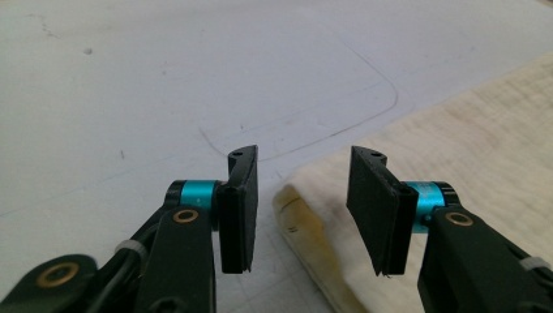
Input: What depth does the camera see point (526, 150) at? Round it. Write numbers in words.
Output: nineteen centimetres
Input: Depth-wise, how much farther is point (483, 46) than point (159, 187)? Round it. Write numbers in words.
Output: fourteen centimetres
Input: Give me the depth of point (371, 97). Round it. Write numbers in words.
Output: twenty centimetres
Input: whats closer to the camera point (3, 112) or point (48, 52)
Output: point (3, 112)
